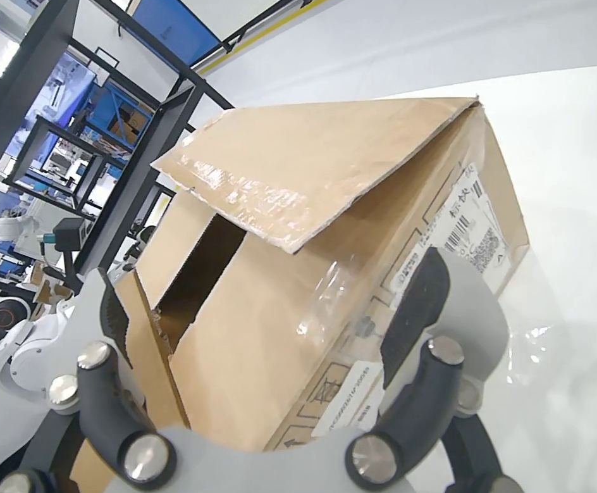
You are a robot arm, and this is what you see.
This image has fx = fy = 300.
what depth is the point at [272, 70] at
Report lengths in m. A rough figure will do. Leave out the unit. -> 2.42
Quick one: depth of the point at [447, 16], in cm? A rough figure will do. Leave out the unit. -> 138
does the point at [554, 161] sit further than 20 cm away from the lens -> yes
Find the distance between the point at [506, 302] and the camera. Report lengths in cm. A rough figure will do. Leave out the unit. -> 25
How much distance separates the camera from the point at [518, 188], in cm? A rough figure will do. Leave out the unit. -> 27
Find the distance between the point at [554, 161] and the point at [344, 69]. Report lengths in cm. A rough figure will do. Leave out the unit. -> 176
